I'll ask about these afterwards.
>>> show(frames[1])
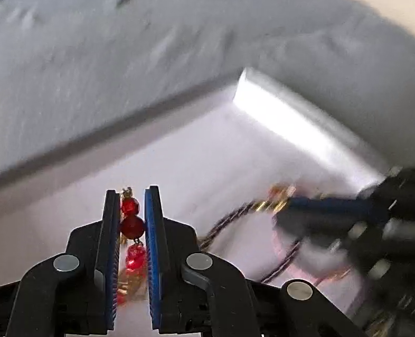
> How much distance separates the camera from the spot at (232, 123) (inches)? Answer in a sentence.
Its depth is about 11.3 inches.
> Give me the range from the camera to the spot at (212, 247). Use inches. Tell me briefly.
About 8.0 inches from the camera.
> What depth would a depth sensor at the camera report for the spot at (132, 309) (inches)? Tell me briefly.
Estimated at 6.5 inches.
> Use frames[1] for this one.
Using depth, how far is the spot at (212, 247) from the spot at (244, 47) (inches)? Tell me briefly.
Straight line: 12.0 inches.
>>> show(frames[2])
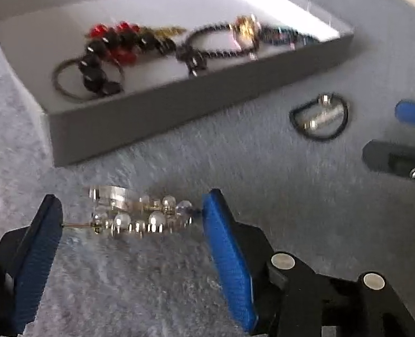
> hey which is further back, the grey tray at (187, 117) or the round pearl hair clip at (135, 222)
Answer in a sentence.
I'd go with the grey tray.
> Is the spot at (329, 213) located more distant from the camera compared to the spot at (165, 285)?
yep
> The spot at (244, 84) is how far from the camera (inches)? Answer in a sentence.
The camera is 7.8 inches from the spot at (244, 84).
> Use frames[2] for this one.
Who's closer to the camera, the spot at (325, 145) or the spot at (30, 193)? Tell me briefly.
Closer: the spot at (30, 193)
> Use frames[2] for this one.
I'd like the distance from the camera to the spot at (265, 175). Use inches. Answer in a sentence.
I'd estimate 7.1 inches.
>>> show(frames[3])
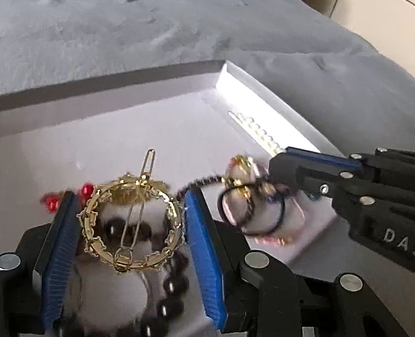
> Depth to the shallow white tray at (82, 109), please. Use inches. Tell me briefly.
Approximately 9.6 inches.
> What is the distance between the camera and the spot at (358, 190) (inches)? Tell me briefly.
Somewhere near 5.9 inches.
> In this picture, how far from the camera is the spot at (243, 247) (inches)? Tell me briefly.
Depth: 3.6 inches.
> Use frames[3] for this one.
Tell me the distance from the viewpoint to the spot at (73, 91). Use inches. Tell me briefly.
Estimated at 9.0 inches.
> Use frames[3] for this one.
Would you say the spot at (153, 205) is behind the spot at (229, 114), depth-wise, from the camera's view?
nope
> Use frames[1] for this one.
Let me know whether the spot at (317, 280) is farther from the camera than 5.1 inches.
yep
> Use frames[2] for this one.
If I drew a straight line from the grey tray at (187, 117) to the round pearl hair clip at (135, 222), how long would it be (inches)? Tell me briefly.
Best guess: 2.9 inches.
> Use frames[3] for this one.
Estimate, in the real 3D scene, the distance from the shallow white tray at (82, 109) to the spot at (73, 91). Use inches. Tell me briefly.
0.8 inches or so.
